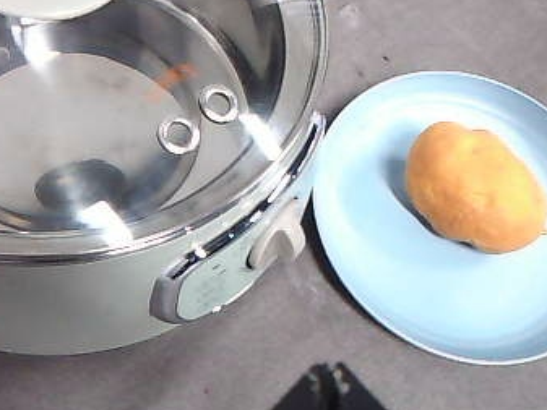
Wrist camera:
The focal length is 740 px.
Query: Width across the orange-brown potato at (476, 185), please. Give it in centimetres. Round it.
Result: Best guess: 7 cm.
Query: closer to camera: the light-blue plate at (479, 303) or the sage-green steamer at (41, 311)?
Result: The sage-green steamer, it seems.
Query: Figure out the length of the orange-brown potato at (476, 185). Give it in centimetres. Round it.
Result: It's 9 cm long.
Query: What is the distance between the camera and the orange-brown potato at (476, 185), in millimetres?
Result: 424 mm, roughly.
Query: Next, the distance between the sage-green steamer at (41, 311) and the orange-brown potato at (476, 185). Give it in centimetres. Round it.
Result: About 24 cm, straight-line.
